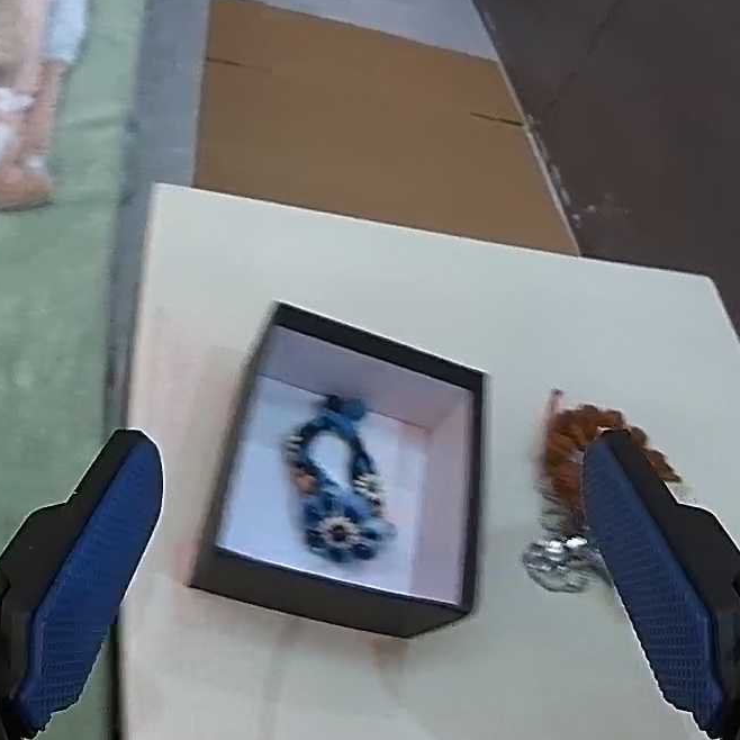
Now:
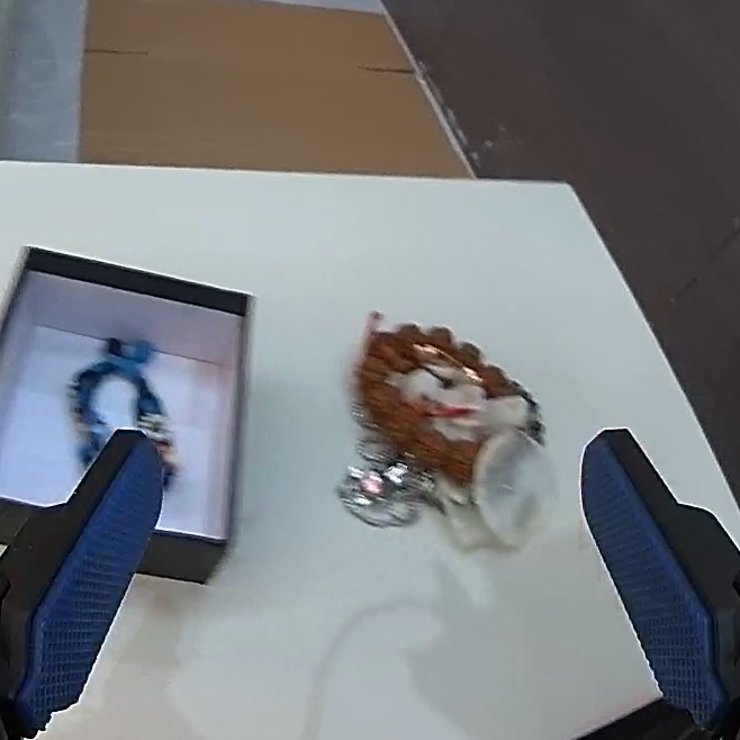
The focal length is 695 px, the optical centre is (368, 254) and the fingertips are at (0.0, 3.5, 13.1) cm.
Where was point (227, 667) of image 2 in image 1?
[426, 719]
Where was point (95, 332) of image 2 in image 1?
[316, 387]
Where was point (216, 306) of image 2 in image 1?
[452, 380]
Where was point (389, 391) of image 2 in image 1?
[575, 468]
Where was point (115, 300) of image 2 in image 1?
[349, 362]
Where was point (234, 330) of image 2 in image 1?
[466, 404]
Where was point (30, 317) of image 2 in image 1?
[265, 370]
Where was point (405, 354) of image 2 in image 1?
[588, 434]
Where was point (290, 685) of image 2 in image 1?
[483, 738]
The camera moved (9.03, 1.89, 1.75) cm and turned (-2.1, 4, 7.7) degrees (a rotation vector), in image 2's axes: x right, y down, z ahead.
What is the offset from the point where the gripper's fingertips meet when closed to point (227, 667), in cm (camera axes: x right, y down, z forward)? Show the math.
In image 1: (426, 719)
Lens distortion: too large to triangulate
Estimated depth: about 24.3 cm
Right of the camera: about -5.8 cm
Down from the camera: about 16.9 cm
Offset = (right, down, depth) - fingertips = (-5.8, 16.9, 24.3) - (0.0, 3.5, 13.1) = (-5.8, 13.4, 11.2) cm
If I closed now, would that point be between the fingertips? no
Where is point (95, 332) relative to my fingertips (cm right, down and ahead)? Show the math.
In image 1: (316, 387)
Lens distortion: too large to triangulate
Estimated depth: about 31.7 cm
Right of the camera: about -13.3 cm
Down from the camera: about 3.8 cm
Offset = (right, down, depth) - fingertips = (-13.3, 3.8, 31.7) - (0.0, 3.5, 13.1) = (-13.3, 0.3, 18.6) cm
If I closed now, would that point be between the fingertips? no
